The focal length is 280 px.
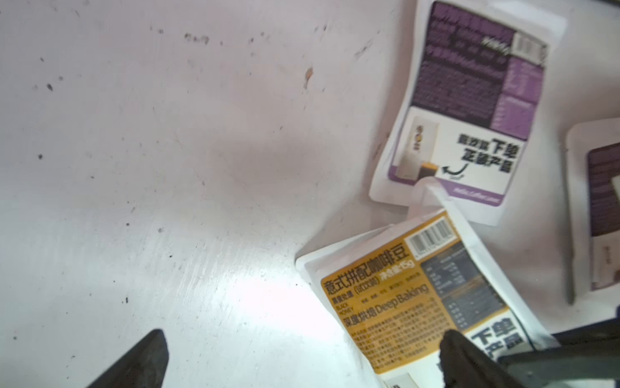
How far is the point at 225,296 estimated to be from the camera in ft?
0.52

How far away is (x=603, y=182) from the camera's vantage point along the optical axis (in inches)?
7.57

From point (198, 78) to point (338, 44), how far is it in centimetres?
7.8

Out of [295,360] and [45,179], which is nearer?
[45,179]

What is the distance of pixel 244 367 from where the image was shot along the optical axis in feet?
0.55

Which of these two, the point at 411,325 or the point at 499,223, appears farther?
the point at 499,223

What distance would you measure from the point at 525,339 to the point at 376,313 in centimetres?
7.7

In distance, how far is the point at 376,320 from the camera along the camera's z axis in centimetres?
15.7

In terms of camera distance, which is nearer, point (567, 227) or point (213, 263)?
point (213, 263)

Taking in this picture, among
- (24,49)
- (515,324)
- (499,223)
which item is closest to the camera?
(24,49)

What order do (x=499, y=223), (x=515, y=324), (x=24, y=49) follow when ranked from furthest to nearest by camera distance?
(x=499, y=223), (x=515, y=324), (x=24, y=49)

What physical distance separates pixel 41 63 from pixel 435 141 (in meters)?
0.20

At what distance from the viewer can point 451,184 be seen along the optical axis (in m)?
0.17

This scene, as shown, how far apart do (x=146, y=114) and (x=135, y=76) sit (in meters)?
0.02

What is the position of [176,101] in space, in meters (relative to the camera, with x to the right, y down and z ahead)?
(-0.069, -0.045, 0.142)

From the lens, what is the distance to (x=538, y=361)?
0.466 feet

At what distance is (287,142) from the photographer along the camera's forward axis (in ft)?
0.51

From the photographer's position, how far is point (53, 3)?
0.414ft

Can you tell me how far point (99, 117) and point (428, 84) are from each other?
0.17 m

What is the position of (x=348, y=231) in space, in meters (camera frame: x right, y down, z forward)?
(0.022, 0.021, 0.170)

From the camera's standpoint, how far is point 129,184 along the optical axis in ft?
0.47

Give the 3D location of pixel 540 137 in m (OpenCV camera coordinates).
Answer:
(0.152, -0.035, 0.190)

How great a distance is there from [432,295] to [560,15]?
186 millimetres
